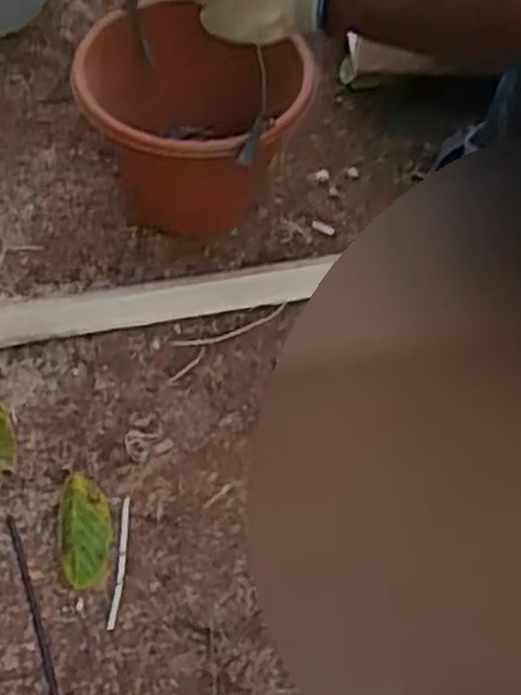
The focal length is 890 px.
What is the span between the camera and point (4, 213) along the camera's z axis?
1074mm

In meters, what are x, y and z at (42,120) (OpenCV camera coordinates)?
(-0.282, -0.289, 1.179)

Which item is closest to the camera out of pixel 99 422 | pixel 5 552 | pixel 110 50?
pixel 5 552

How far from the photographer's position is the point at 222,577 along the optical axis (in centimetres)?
83.0

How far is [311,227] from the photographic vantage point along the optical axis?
1123 millimetres

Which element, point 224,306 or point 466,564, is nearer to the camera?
point 466,564

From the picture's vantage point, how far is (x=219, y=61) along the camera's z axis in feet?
3.310

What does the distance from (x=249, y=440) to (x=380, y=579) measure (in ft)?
0.648

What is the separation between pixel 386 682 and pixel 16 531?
1.304ft

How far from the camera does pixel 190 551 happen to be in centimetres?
84.5

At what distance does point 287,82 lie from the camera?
1.052 meters

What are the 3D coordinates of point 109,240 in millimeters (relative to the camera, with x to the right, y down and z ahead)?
(-180, -124, 1074)

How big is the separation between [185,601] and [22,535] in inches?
6.91

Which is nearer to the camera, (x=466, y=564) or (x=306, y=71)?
(x=466, y=564)

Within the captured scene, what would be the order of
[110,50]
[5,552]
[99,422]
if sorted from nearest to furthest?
[5,552] → [99,422] → [110,50]

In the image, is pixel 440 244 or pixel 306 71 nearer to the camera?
pixel 440 244

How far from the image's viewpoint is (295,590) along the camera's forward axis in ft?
2.924

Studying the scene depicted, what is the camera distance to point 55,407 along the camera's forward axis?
0.923 metres

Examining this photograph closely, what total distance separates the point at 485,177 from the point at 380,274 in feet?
0.451

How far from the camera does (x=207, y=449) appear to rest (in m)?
0.901

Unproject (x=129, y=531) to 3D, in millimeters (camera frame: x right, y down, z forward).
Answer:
(-129, 181, 854)

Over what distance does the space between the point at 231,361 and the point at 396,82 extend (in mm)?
425

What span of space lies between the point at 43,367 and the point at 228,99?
0.394 metres
